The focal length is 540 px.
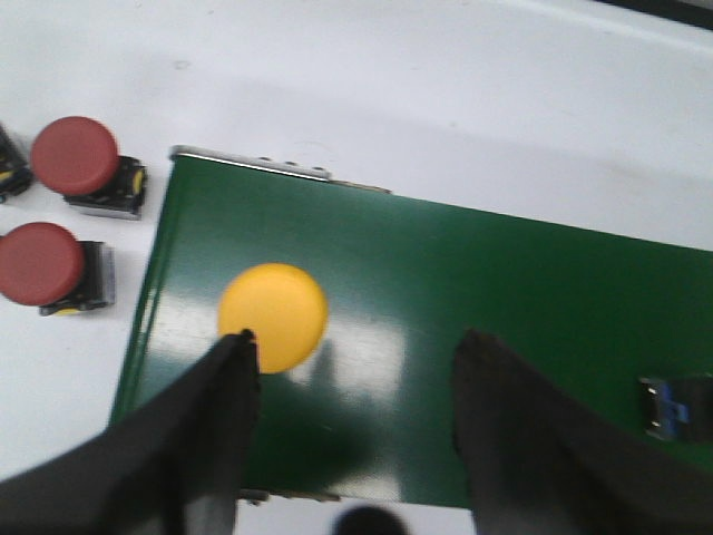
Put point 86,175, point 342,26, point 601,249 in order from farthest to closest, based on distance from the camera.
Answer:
point 342,26, point 601,249, point 86,175

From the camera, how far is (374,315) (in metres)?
0.27

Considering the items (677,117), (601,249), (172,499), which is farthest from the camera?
(677,117)

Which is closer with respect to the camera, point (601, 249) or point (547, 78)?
point (601, 249)

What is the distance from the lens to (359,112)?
0.36 m

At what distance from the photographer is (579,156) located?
1.229ft

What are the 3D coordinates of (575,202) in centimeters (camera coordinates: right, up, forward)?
(14.6, 2.7, 36.8)

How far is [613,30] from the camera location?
1.303 feet

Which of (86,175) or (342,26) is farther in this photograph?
(342,26)

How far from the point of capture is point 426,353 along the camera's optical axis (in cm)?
26.9

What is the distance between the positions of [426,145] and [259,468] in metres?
0.22

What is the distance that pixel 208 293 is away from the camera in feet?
0.84

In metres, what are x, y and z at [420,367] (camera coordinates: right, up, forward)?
(0.031, -0.061, 0.268)

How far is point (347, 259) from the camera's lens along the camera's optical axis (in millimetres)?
271

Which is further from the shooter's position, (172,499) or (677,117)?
(677,117)

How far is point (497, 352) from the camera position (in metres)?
0.10

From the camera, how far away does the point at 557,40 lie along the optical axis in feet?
1.27

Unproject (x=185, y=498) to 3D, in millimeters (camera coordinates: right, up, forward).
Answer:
(-24, -36, 78)

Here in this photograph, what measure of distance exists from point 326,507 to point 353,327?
0.12 metres

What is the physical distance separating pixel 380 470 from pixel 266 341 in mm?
98

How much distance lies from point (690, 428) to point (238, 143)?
28.8 cm

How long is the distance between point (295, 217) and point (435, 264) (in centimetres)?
7.4

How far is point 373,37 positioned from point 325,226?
163mm
